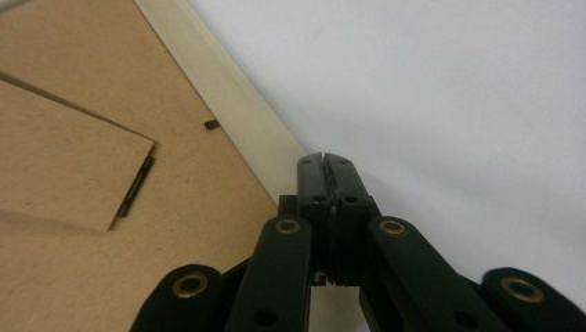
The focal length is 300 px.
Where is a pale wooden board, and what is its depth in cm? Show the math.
Location: (72, 158)
Edge pixels: (35, 217), (77, 111)
Span in pixels = sqrt((77 - 35)**2 + (217 - 111)**2) = 114 px
Physical span ~ 4.6 cm
Depth = focal length * physical span / span in pixels = 300 * 4.6 / 114 = 12.1 cm
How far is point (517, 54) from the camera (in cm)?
17.4
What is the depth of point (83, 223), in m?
0.114
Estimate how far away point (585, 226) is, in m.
0.138
